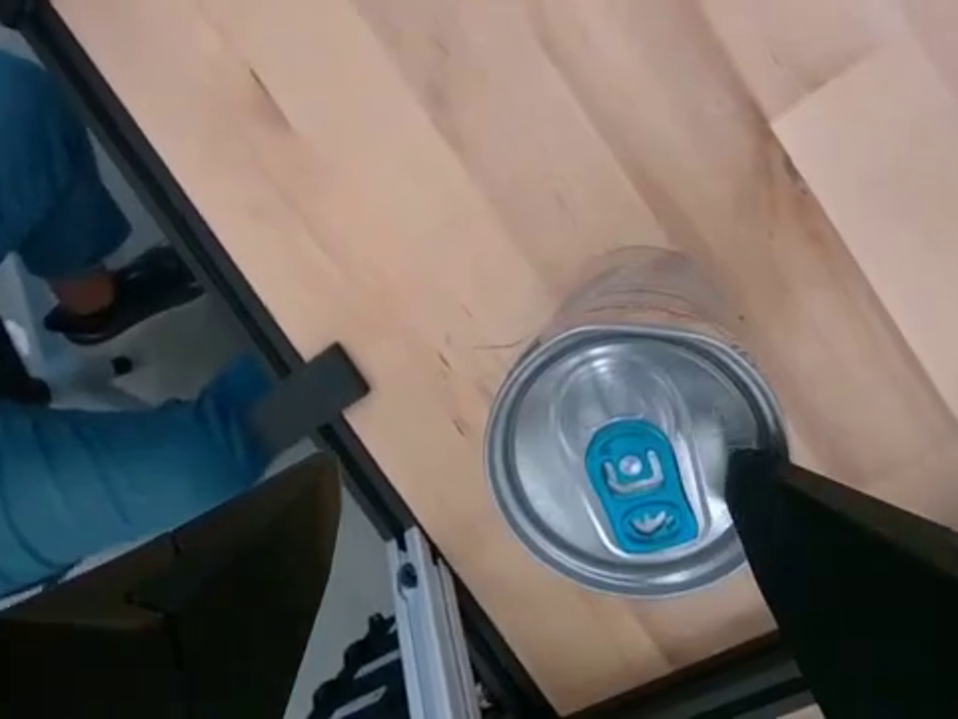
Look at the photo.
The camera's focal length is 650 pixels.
The forward distance from the fingertips along the approach axis to the can at column 633, row 398 is 0.6 centimetres.
To point right at the can at column 633, row 398, I need to shift 1.5 centimetres right and 1.1 centimetres up.
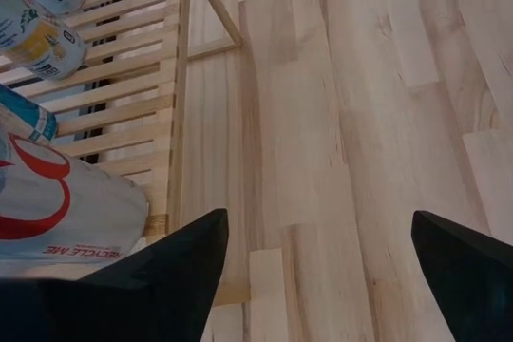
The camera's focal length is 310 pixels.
The forward distance from the fingertips along the approach axis to the white can at column 71, row 209 is 5.1 centimetres.
